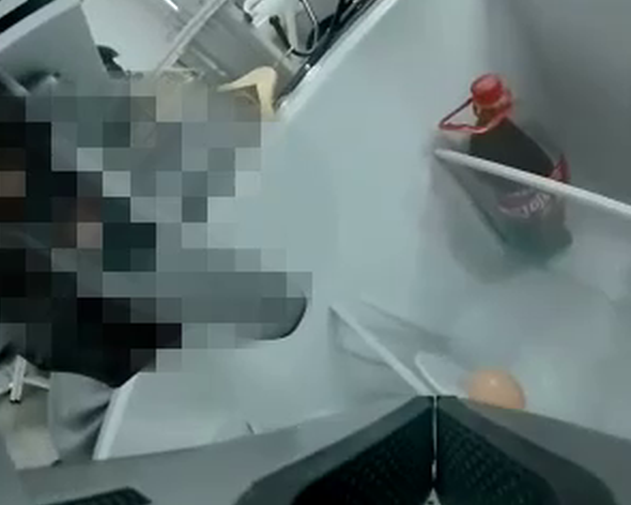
Question: How far away from the viewer does the surface at [217, 420] sit? (Unit: cm) Round it. Say it as you would aloud.
Answer: Thirty-three centimetres

Question: hey which is further back, the surface at [535, 339] or the surface at [599, 1]
Answer: The surface at [535, 339]

Question: Between the surface at [289, 219] and the surface at [294, 369], which is at greater depth?
Answer: The surface at [294, 369]

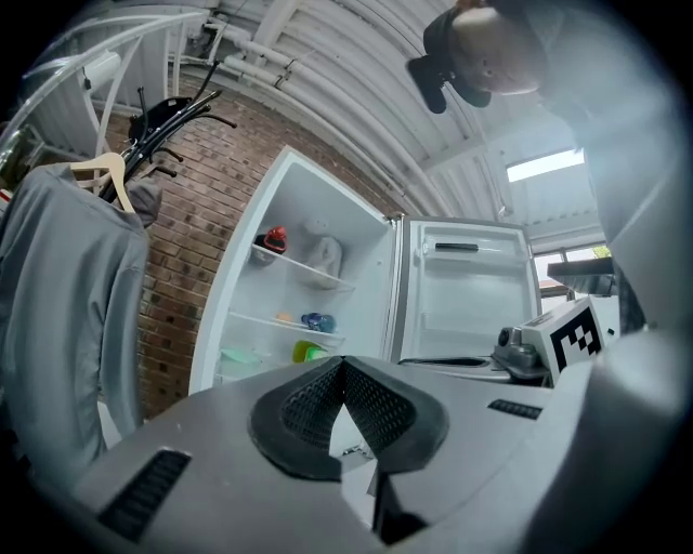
Question: How far away from the viewer does the surface at [414, 307] sit? (Unit: cm) Round it. Say it as you would aloud.
Answer: Forty-four centimetres

Question: hey which is further back, the surface at [234, 220] or the surface at [396, 186]
Answer: The surface at [396, 186]

Question: Between the surface at [414, 144] and the surface at [441, 291], which is at greater depth?
Answer: The surface at [414, 144]

